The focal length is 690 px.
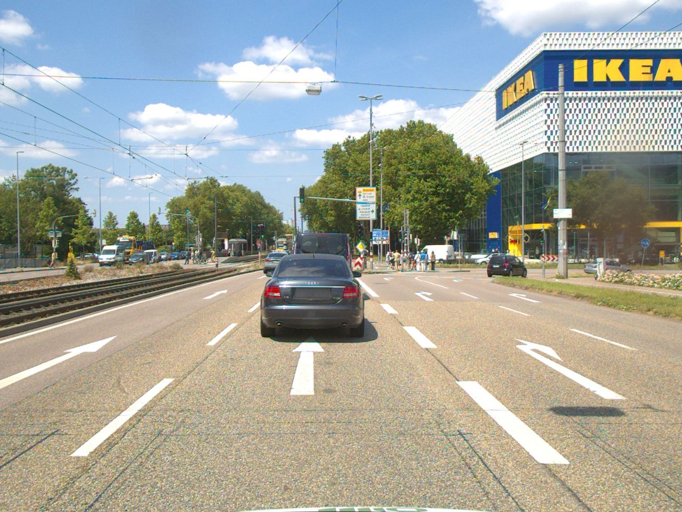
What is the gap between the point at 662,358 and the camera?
33.5 ft

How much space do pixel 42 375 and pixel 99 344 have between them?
2.71 meters

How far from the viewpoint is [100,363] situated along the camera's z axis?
9.38 m

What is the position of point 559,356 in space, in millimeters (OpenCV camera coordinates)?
(3241, 1423, 10257)

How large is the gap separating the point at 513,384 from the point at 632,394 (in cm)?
128

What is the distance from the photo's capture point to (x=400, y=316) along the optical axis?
1622 cm

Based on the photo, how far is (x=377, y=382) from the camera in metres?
8.18

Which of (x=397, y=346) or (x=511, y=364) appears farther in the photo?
(x=397, y=346)

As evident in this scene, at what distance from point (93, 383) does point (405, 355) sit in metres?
4.41

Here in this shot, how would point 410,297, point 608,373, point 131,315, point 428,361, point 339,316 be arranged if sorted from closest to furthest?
1. point 608,373
2. point 428,361
3. point 339,316
4. point 131,315
5. point 410,297

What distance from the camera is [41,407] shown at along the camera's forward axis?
673 cm

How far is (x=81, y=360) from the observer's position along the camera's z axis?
947 centimetres

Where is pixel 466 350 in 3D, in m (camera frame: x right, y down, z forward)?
(1.96, 1.40, 10.77)

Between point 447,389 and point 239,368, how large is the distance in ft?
9.14

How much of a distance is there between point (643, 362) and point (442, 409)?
4450mm

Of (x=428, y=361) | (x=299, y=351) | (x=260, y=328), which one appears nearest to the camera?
(x=428, y=361)

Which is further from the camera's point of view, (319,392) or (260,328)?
(260,328)

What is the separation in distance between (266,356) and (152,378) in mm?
2151

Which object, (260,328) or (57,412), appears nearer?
(57,412)

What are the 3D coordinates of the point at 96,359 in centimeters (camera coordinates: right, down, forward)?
(-342, 139, 965)

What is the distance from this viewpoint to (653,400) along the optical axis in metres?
7.24

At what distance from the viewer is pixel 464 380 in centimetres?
829

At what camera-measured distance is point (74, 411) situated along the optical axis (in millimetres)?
6625
